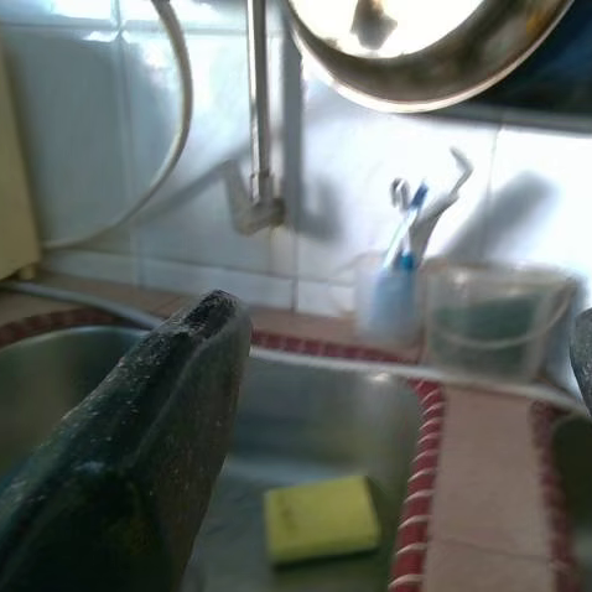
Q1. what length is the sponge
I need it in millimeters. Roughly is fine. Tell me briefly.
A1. Around 97 millimetres long.

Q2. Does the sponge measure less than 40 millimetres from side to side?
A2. Nope.

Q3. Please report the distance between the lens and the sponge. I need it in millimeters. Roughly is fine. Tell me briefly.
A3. The sponge sits about 443 millimetres away.

